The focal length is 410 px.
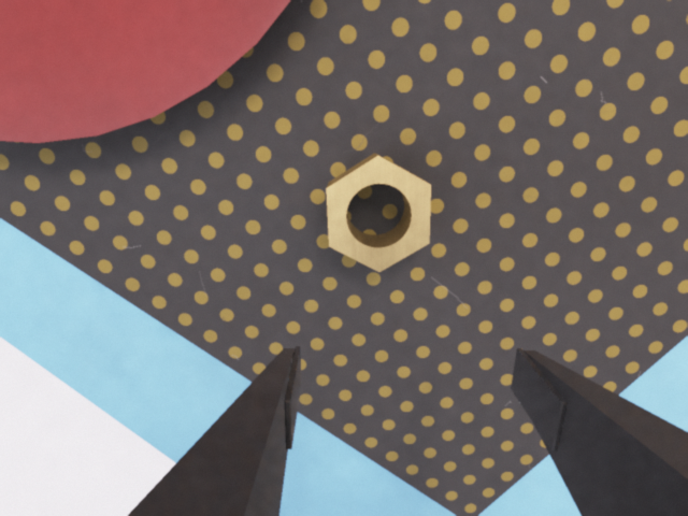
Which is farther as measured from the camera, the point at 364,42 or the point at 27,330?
the point at 27,330

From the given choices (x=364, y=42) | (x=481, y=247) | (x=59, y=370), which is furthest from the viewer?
(x=59, y=370)

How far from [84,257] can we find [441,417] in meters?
0.184

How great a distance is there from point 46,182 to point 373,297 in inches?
5.79

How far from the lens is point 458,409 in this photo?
0.660ft

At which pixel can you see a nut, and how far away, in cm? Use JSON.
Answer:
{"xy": [387, 242], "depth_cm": 16.1}

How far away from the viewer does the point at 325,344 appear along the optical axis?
0.191m

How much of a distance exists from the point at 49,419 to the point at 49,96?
109.9 centimetres

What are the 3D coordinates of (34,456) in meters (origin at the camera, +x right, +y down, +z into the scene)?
(-0.756, 0.485, 0.992)

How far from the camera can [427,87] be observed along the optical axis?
0.158 m

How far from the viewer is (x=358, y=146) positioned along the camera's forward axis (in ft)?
0.539

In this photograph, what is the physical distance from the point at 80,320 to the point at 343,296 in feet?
0.411

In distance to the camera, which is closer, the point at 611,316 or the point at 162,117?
the point at 162,117

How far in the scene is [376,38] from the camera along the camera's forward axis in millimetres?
153

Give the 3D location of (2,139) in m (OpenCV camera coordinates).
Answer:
(-0.122, -0.043, 0.145)

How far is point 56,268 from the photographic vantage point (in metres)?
0.184

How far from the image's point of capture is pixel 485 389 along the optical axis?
0.198 meters

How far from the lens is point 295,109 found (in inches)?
6.31
